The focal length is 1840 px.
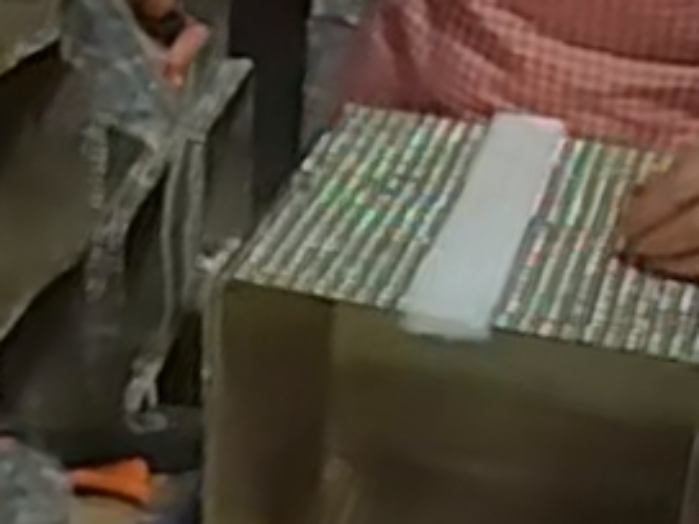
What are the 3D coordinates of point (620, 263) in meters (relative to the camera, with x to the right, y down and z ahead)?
(0.149, 0.001, 1.030)

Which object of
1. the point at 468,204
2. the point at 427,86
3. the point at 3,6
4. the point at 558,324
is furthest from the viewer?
the point at 3,6

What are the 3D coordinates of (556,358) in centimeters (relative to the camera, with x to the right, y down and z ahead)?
(13.5, 6.3, 121.9)

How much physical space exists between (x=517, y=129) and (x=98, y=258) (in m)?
1.000

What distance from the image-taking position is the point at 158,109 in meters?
0.879

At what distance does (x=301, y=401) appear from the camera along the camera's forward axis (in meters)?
1.268

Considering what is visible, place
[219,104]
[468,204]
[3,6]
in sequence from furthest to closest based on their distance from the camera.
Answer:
[219,104] → [3,6] → [468,204]

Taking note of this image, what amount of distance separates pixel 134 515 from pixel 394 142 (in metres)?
0.296

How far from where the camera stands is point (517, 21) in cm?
117.0

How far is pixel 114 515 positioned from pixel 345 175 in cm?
28.3

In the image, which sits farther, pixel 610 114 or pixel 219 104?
pixel 219 104

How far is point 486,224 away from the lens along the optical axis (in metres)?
1.047

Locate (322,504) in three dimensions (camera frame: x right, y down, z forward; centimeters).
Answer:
(-1.9, 16.7, 126.5)

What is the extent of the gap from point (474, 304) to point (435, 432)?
30.4 centimetres

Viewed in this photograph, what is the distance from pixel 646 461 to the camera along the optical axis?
1190 millimetres

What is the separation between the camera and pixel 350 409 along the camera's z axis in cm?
126.6

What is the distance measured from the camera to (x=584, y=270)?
1.013 m

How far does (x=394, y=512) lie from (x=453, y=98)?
284 mm

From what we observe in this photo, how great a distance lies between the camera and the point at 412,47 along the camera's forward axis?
4.046 ft

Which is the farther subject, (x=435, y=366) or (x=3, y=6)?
(x=3, y=6)

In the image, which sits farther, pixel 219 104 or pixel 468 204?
pixel 219 104

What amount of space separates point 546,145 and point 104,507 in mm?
370

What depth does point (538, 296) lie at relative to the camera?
980 millimetres
